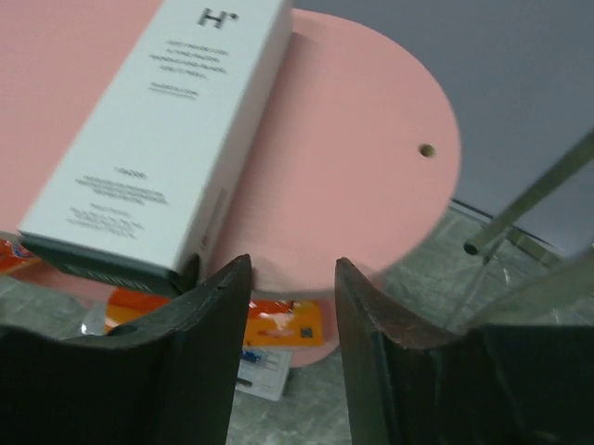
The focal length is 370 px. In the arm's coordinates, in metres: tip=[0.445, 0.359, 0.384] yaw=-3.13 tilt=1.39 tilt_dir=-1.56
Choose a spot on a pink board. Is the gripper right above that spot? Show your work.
Pink board: pixel (339, 183)
Spot straight below the gripper: (290, 267)
Gap right in the image ≈ 0.021 m
Gap up in the image ≈ 0.043 m
Image right, in the arm's axes = (cos(yaw), sin(yaw)) = (cos(-3.13), sin(-3.13)) = (-1.000, -0.012)
Image up, in the arm's axes = (-sin(yaw), cos(yaw)) = (0.012, -1.000)
Move = gap right × image right + gap up × image up = 0.021 × (-1.000, -0.012) + 0.043 × (0.012, -1.000) = (-0.020, -0.043) m
Target = tip + move = (0.445, 0.359) + (-0.020, -0.043) = (0.425, 0.316) m
Length of the move = √((-0.020)² + (-0.043)²) = 0.047 m
Lined up (within 0.02 m)? 0.047 ≥ 0.02, so no
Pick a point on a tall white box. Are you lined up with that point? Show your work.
Tall white box: pixel (128, 213)
Spot straight below the gripper: (290, 267)
Gap right in the image ≈ -0.054 m
Gap up in the image ≈ 0.004 m
Image right, in the arm's axes = (cos(yaw), sin(yaw)) = (cos(-3.13), sin(-3.13)) = (-1.000, -0.012)
Image up, in the arm's axes = (-sin(yaw), cos(yaw)) = (0.012, -1.000)
Move = gap right × image right + gap up × image up = -0.054 × (-1.000, -0.012) + 0.004 × (0.012, -1.000) = (0.054, -0.003) m
Target = tip + move = (0.445, 0.359) + (0.054, -0.003) = (0.499, 0.356) m
Length of the move = √(0.054² + (-0.003)²) = 0.054 m
Lined up (within 0.02 m)? 0.054 ≥ 0.02, so no
